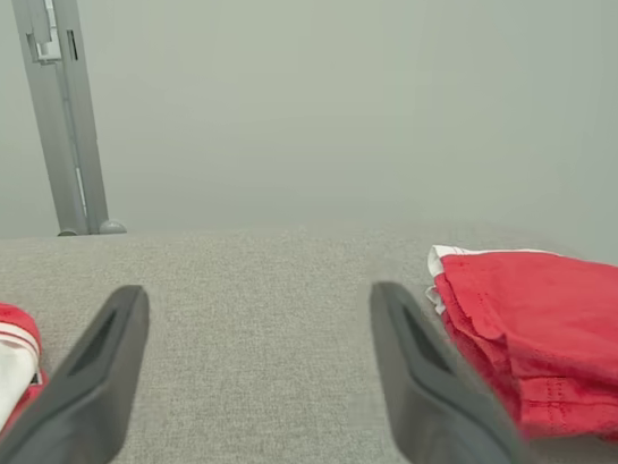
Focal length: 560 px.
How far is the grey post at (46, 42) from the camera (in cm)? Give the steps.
Physical span ≈ 7.3 cm
Edge pixels: (20, 47), (80, 36)
Span in pixels = √((80 − 20)² + (47 − 36)²) = 61 px
Depth = focal length × physical span ÷ span in pixels = 560 × 7.3 ÷ 61 = 67.0 cm
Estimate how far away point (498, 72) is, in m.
0.69
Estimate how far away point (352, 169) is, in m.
0.74
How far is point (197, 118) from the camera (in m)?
0.70
